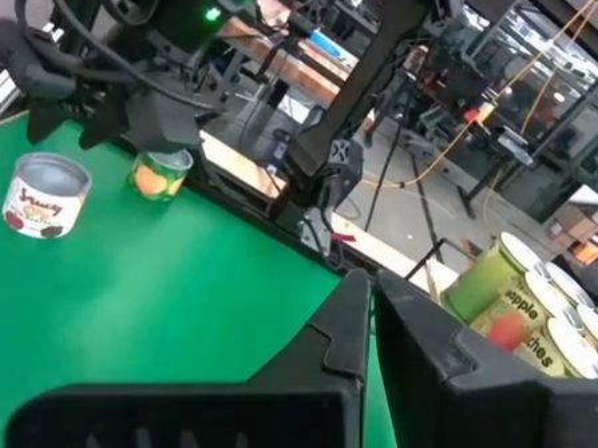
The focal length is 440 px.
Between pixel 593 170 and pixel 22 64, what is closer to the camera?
pixel 22 64

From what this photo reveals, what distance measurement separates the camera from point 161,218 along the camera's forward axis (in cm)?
56.3

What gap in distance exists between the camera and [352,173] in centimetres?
63.3

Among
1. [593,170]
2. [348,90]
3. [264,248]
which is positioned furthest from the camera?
[593,170]

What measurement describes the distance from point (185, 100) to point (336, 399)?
1.195 ft

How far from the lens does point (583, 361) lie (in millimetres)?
311

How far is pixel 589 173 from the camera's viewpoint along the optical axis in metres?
4.301

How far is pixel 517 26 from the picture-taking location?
3916mm

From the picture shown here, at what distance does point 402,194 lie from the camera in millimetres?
3749

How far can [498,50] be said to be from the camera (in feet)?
13.244

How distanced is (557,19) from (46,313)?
471.8cm

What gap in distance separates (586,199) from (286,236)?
16.132 ft

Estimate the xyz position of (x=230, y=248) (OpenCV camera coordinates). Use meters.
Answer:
(-0.089, 0.032, 0.593)

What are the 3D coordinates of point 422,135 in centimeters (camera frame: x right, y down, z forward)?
(129.8, -92.9, 446.4)

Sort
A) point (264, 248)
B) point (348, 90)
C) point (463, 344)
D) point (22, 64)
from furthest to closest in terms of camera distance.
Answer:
1. point (264, 248)
2. point (348, 90)
3. point (22, 64)
4. point (463, 344)

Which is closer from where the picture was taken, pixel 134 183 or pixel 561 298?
pixel 561 298

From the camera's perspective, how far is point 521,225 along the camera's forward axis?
472.5 cm

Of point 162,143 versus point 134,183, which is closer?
point 162,143

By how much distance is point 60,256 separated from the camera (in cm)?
44.2

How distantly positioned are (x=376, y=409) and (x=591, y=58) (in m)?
4.636

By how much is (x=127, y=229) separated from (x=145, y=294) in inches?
3.73

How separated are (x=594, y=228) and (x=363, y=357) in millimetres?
5093

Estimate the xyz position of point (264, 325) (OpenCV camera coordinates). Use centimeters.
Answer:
(-3.9, 11.9, 51.8)
